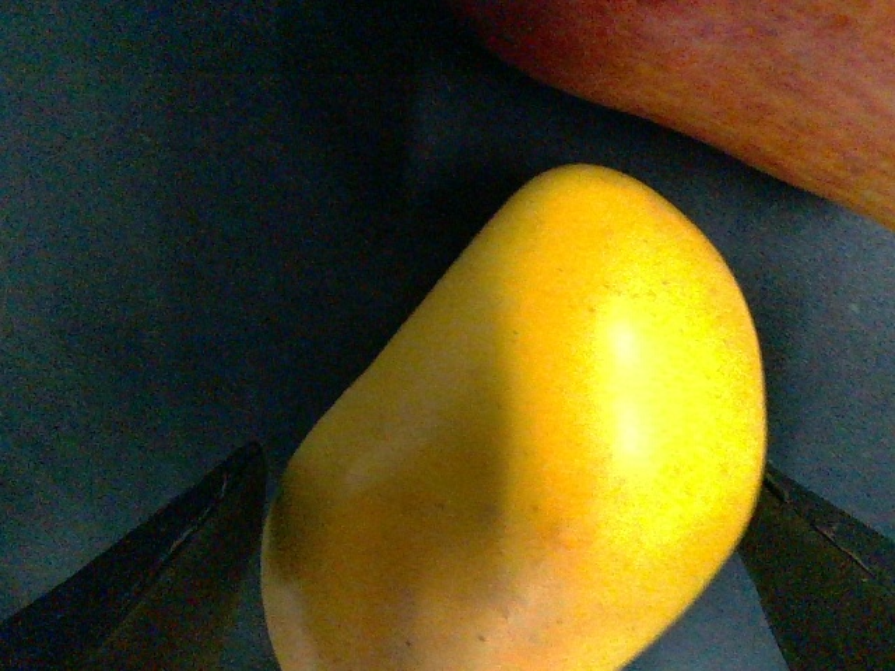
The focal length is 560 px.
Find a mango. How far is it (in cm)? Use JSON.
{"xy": [533, 434], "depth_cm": 6.9}
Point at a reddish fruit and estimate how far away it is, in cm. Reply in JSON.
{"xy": [727, 70], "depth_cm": 6.1}
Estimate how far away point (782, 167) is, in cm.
7.0
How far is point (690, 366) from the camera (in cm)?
7.1
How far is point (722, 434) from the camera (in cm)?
7.3
